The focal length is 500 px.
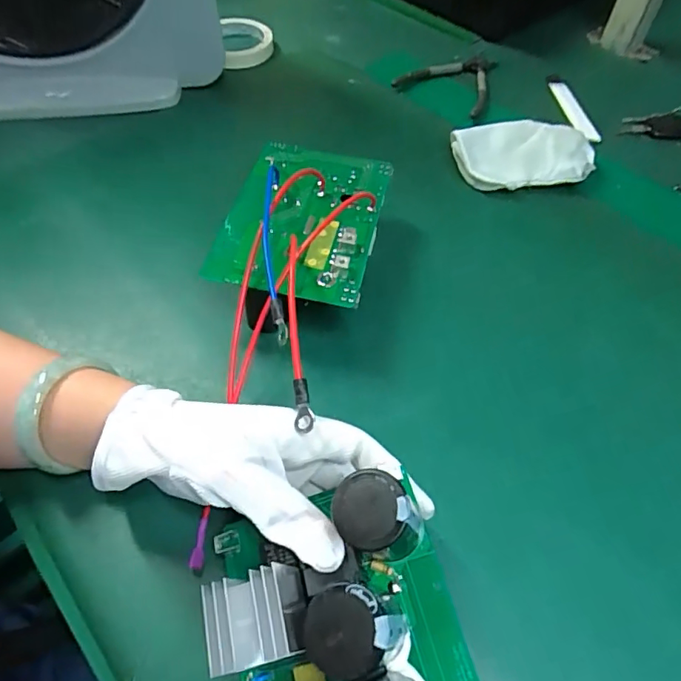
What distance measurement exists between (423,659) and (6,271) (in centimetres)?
44.0

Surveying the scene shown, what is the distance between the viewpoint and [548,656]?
27.9 cm

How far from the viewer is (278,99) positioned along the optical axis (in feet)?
1.987

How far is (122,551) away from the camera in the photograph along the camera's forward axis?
0.969 ft

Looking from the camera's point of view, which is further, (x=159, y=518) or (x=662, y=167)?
(x=662, y=167)

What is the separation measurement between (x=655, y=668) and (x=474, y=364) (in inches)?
7.91

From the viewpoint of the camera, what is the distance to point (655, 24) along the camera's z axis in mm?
632

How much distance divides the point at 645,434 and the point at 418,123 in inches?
16.06

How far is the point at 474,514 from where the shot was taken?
31.7 centimetres

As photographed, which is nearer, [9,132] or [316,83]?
[9,132]

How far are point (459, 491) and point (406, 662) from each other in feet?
0.376

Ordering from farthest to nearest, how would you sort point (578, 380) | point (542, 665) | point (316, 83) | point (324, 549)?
point (316, 83) → point (578, 380) → point (542, 665) → point (324, 549)

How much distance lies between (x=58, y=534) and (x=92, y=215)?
0.289 m

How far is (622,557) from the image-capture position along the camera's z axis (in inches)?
11.90

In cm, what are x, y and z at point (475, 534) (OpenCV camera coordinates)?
(8.3, 12.0, 31.1)

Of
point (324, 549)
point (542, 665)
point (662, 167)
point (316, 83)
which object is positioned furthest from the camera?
point (316, 83)

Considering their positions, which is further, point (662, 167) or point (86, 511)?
point (662, 167)

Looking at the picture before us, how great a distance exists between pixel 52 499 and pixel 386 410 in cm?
21.7

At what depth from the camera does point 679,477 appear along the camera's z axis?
0.329 meters

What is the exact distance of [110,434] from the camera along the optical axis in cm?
26.0

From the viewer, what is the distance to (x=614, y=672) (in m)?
0.271

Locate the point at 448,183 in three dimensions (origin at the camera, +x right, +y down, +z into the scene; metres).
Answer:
(0.106, -0.154, 0.495)

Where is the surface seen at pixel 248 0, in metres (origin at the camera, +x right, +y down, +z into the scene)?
(-0.136, -0.502, 0.744)
